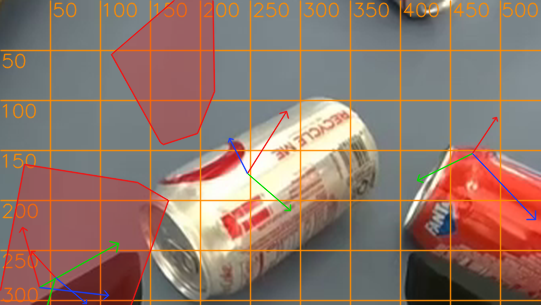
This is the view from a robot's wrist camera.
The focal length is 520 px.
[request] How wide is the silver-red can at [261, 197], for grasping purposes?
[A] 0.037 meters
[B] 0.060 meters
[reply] [B]
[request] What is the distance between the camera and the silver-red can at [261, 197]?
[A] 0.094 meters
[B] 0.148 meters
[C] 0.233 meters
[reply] [C]
